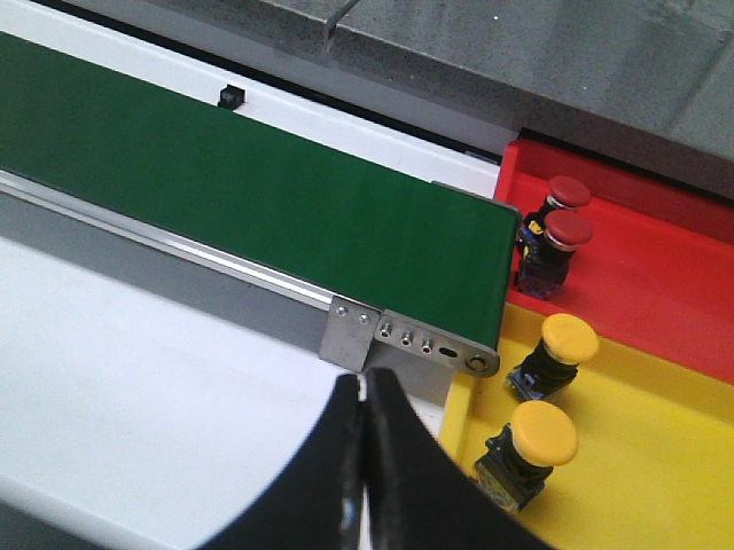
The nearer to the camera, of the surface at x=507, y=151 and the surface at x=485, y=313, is the surface at x=485, y=313.
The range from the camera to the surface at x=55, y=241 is 441 mm.
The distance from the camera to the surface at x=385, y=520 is 70 mm.
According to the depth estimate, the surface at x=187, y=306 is 419 mm from the camera.
